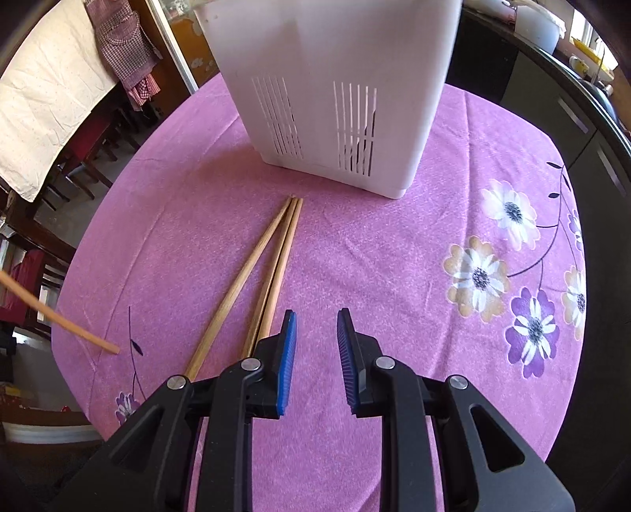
> So how far away from us is the pink flowered cloth seen at [493, 275] in this picture?
A. 14.8 centimetres
B. 10.1 centimetres
A. 14.8 centimetres
> Q: distance between the pink flowered cloth seen at [493, 275] and the holder seen at [335, 87]?
A. 11.4 centimetres
B. 16.8 centimetres
C. 5.3 centimetres
D. 7.7 centimetres
B. 16.8 centimetres
> Could you estimate how far the spot at pixel [290, 99] is from the camera?
A. 23.3 centimetres
B. 12.4 centimetres
C. 43.6 centimetres
D. 81.7 centimetres
B. 12.4 centimetres
